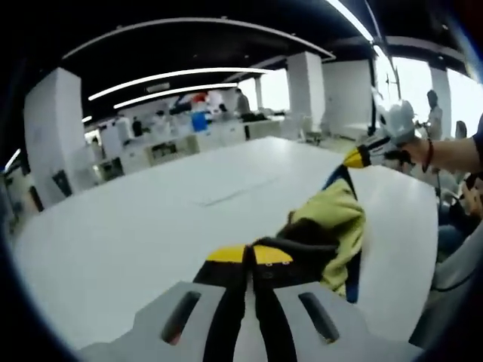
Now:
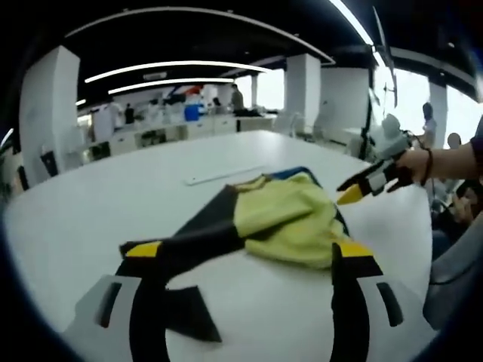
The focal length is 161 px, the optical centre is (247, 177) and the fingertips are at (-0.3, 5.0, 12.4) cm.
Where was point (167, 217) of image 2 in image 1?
[185, 243]
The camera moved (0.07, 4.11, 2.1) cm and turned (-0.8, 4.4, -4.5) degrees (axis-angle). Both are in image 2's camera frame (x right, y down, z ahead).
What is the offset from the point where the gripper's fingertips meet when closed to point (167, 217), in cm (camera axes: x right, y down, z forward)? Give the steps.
Same point in image 1: (185, 243)
Lens distortion: too large to triangulate
Depth ≈ 29.1 cm
Right of the camera ≈ -16.3 cm
Down from the camera ≈ 8.2 cm
From the fingertips = (right, down, depth) - fingertips = (-16.3, 8.2, 29.1) - (-0.3, 5.0, 12.4) = (-16.0, 3.2, 16.7) cm
Between the fingers? no
